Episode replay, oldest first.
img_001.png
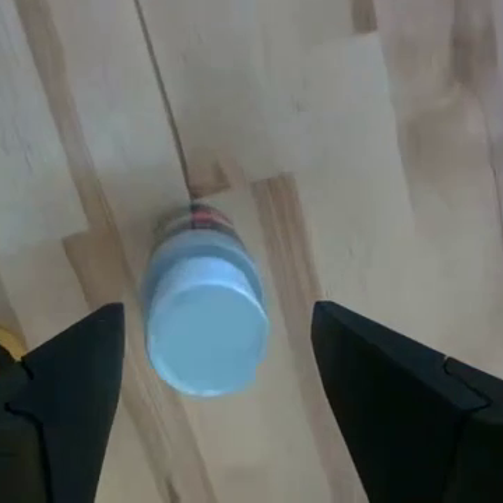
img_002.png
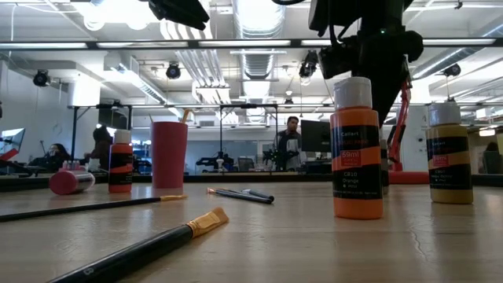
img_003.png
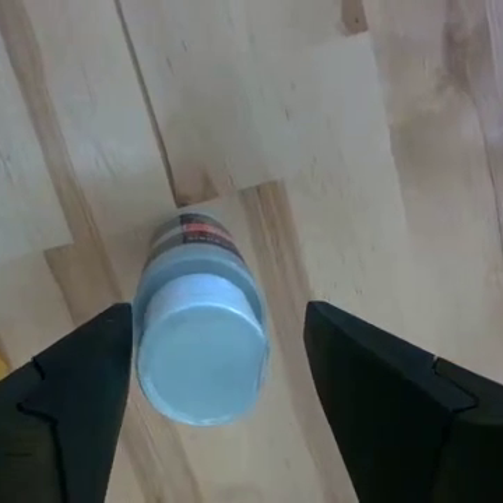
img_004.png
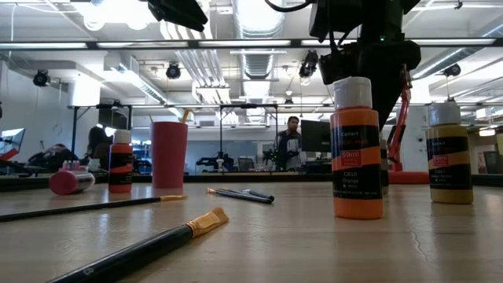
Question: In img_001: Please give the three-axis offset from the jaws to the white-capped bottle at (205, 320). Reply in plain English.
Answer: 0.3 inches to the left, 0.3 inches up and 0.5 inches back in the hand's frame.

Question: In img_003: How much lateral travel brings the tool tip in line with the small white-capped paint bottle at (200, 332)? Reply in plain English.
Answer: It's 0.3 inches to the left.

